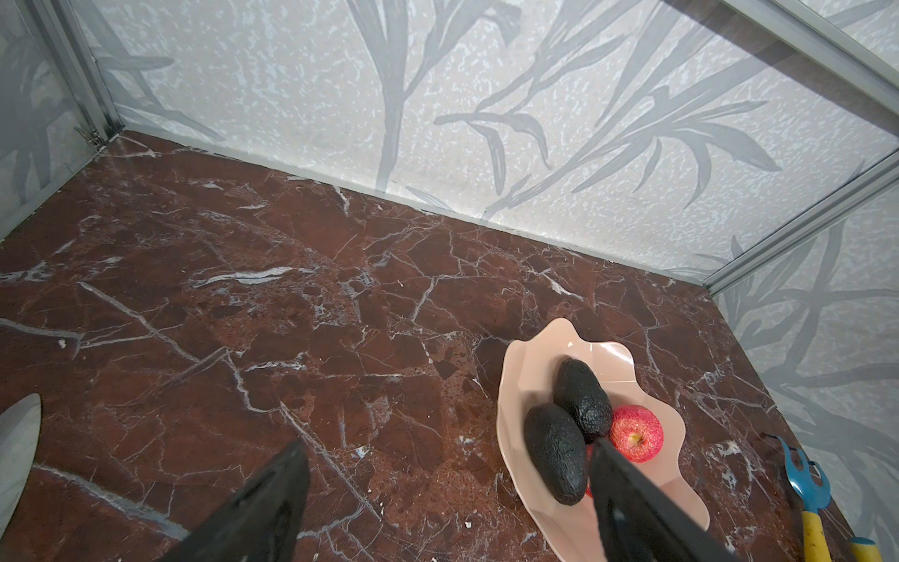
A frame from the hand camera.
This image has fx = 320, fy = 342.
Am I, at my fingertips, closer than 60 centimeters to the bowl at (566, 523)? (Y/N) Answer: Y
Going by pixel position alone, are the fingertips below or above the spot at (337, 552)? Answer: above
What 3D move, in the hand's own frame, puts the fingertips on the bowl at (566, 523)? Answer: right by 12.1 centimeters / down by 25.7 centimeters / forward by 11.6 centimeters
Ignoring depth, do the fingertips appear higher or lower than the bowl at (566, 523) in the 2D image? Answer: higher
